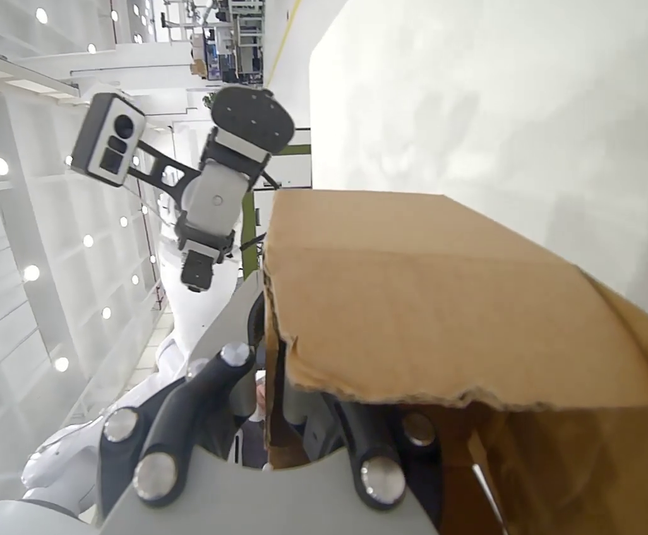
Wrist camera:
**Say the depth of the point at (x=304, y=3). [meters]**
About 2.132 m.

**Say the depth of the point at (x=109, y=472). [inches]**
About 2.2 in.

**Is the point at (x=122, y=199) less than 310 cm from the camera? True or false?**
false

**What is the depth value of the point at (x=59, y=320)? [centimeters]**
I'd say 400.4 cm.

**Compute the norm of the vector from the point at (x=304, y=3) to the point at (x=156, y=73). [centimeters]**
Roughly 349.3 cm.

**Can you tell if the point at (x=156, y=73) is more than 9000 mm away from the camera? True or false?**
false

